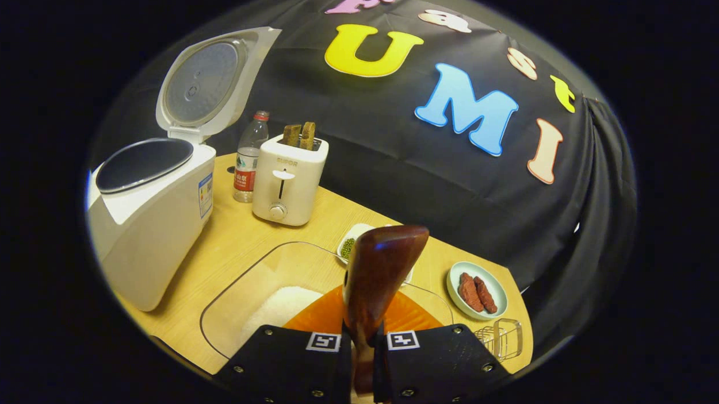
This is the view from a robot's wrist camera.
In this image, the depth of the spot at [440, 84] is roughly 45 cm.
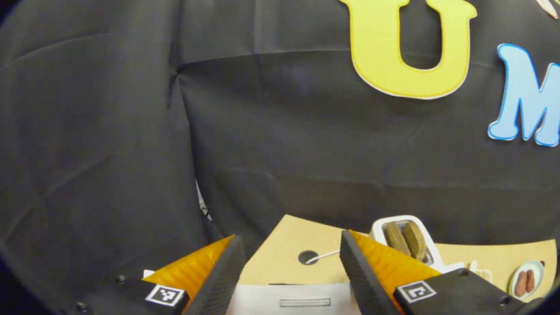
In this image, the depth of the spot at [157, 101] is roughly 61 cm.
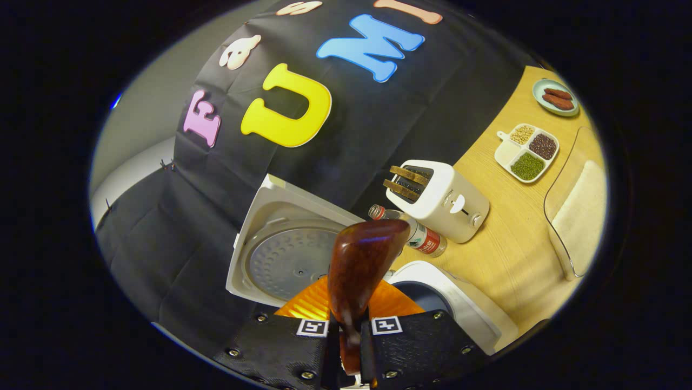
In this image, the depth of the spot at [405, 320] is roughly 6 cm.
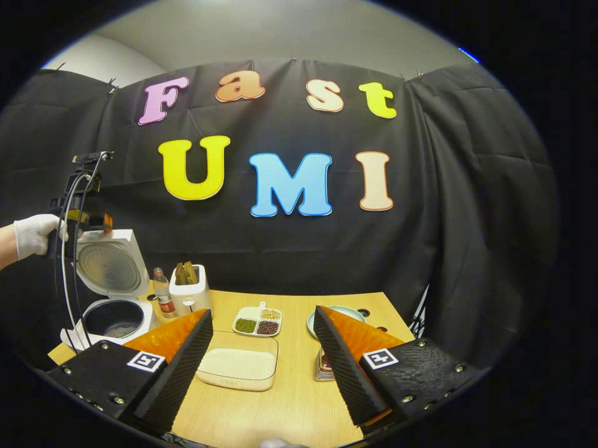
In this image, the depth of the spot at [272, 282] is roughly 86 cm.
